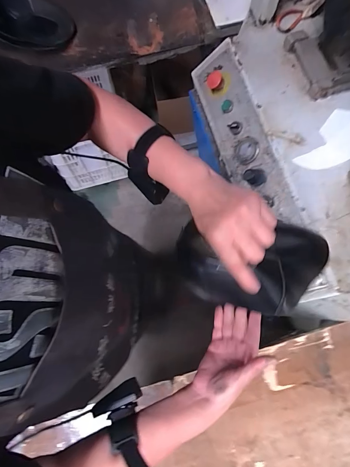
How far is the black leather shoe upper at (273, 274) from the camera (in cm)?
38.2
